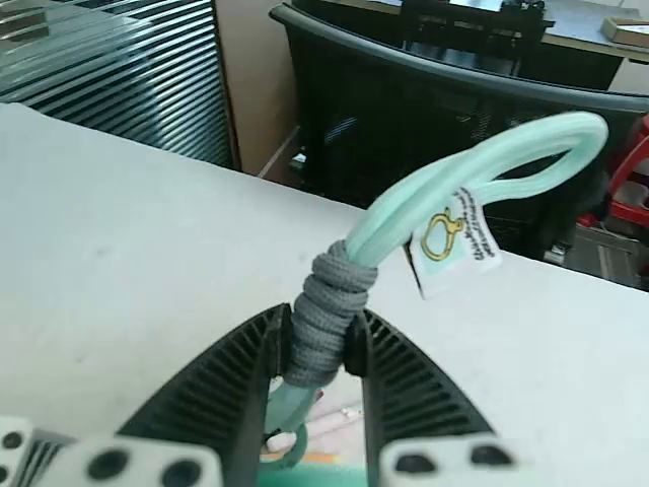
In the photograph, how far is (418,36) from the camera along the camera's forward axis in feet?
4.050

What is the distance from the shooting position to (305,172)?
840 millimetres

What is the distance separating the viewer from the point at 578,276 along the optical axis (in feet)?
1.743

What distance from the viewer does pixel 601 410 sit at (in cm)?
40.5

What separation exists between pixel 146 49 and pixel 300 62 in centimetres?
59.9

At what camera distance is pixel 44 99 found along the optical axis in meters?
0.834

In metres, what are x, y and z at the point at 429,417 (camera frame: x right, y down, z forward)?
(0.019, 0.034, 0.090)

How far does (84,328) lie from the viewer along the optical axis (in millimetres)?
423

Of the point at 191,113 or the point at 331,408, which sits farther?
the point at 191,113

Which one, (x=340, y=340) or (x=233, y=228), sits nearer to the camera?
(x=340, y=340)

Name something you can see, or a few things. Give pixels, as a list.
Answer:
- white tag (451, 242)

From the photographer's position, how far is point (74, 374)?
387 millimetres

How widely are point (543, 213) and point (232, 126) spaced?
0.830 metres

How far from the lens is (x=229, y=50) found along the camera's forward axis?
1127 mm

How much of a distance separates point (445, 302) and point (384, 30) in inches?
48.82

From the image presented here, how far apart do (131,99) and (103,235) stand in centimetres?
62.9

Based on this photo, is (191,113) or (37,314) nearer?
(37,314)

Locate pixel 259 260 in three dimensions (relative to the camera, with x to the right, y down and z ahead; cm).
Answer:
(-8.4, 1.8, 51.0)
